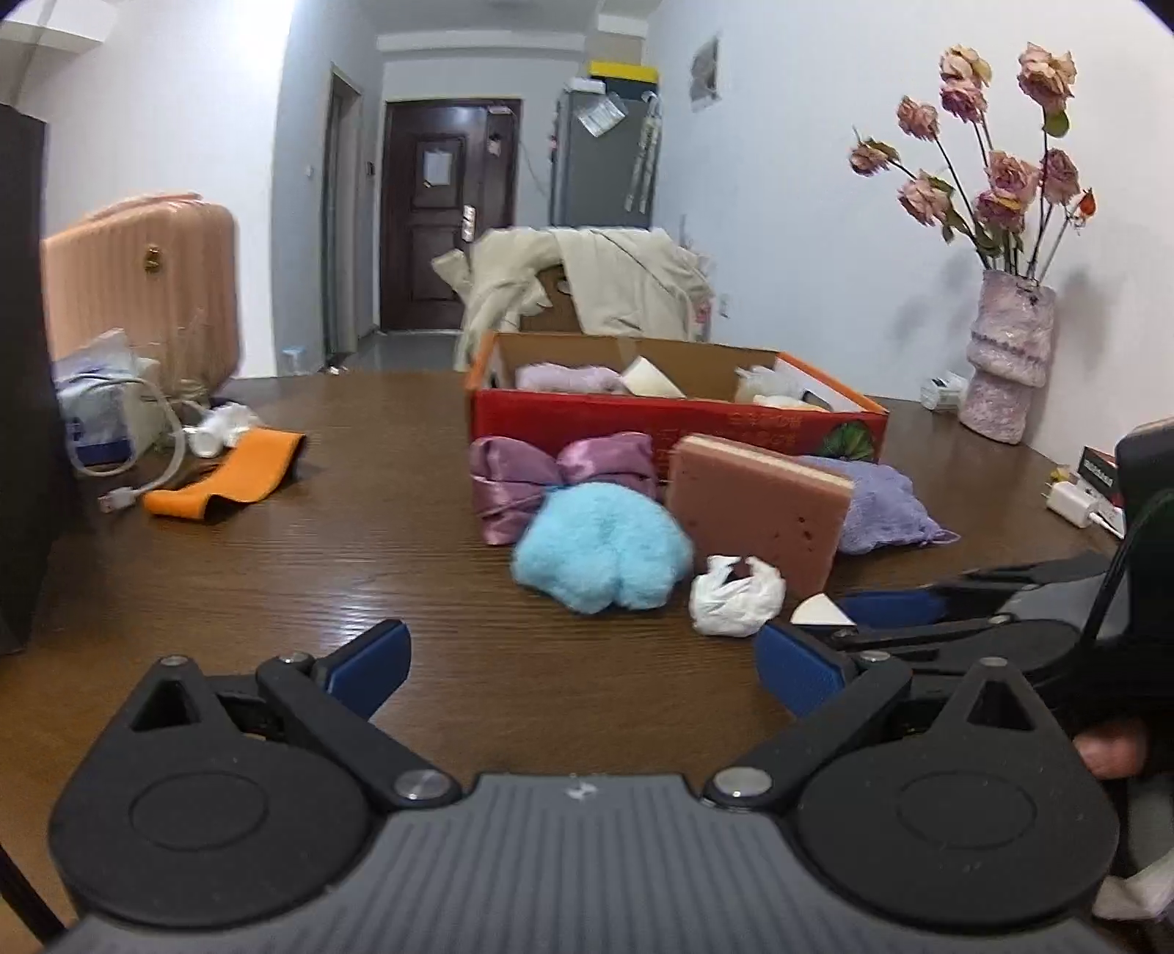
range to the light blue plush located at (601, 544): 27.6 cm
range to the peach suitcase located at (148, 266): 38.3 cm
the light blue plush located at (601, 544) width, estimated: 8.0 cm
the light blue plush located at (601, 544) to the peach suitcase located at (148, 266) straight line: 52.1 cm
